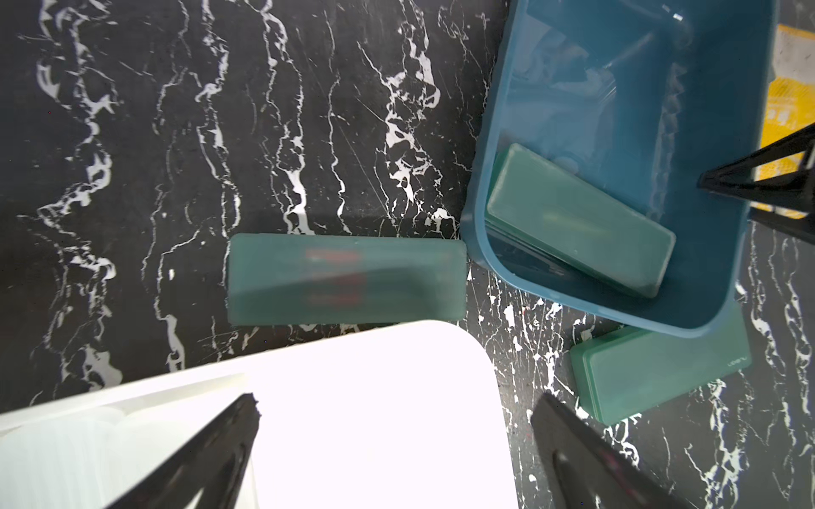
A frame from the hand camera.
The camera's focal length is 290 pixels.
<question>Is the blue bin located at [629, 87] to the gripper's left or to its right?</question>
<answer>Right</answer>
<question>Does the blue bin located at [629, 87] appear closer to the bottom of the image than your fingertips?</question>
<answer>No</answer>
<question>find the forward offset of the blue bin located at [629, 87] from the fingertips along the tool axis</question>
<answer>About 29.1 cm</answer>
